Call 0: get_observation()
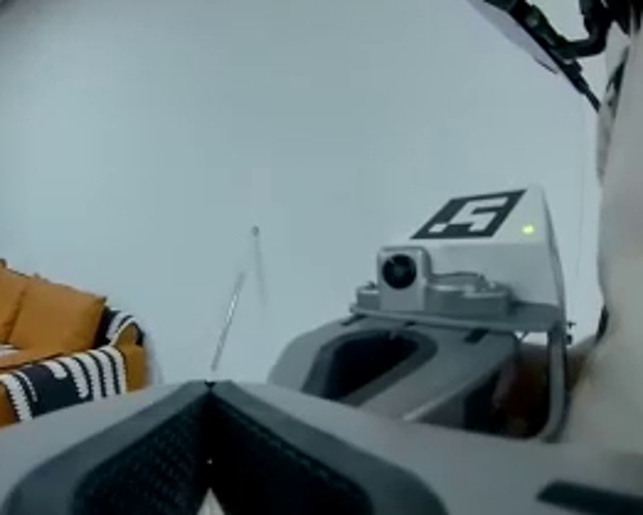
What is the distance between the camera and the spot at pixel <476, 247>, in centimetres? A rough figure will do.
The camera is 19 cm from the spot at pixel <476, 247>.
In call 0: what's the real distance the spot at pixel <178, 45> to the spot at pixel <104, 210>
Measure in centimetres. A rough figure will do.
About 87 cm, straight-line.
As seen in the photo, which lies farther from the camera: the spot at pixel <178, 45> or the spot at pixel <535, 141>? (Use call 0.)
The spot at pixel <178, 45> is deeper.
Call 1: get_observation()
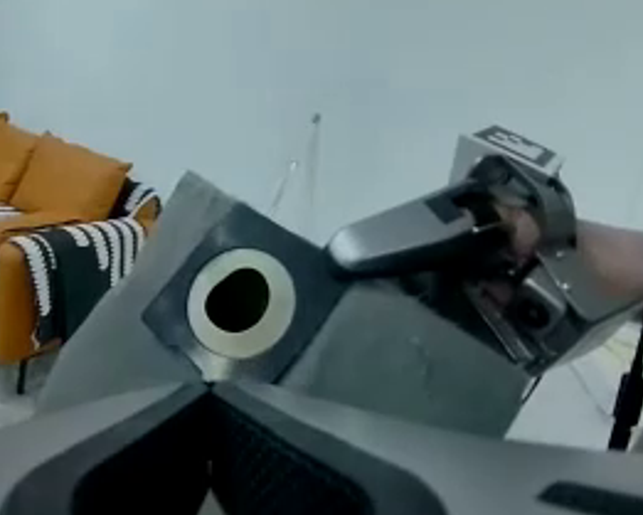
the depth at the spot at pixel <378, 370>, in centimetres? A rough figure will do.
17 cm from the camera.
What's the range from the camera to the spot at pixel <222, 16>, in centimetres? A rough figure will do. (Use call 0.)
133 cm or so.
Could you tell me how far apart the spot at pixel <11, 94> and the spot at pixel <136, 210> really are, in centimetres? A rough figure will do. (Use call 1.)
Close to 133 cm.
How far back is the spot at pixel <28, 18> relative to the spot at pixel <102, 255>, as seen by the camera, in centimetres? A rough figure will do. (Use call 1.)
That's about 37 cm.
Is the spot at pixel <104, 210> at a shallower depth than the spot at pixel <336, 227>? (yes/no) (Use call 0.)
No.
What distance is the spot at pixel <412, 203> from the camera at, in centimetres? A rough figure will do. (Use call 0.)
I'd estimate 121 cm.
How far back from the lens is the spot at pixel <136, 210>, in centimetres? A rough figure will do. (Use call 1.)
Its depth is about 128 cm.
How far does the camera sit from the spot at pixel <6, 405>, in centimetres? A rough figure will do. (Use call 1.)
Maybe 87 cm.
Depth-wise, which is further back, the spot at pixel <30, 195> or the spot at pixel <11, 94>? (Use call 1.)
Farther: the spot at pixel <11, 94>
